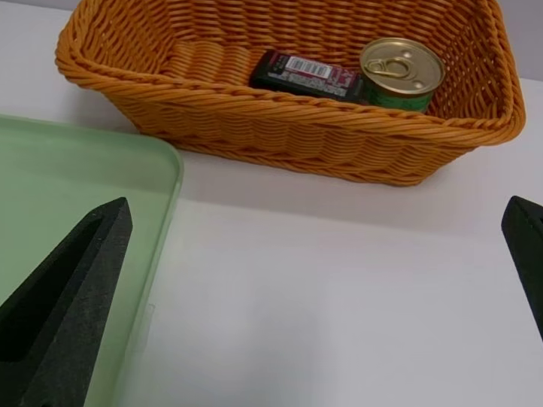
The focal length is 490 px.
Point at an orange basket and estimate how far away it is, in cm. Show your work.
Location: (284, 123)
Edges: (68, 22), (523, 96)
Apparent size = sqrt((523 - 68)^2 + (96 - 22)^2) = 461 px
Real size: about 29.3 cm
Distance = focal length * real size / apparent size = 490 * 29.3 / 461 = 31.1 cm
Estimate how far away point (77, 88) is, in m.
0.40
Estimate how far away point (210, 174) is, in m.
0.36
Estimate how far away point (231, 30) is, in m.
0.43
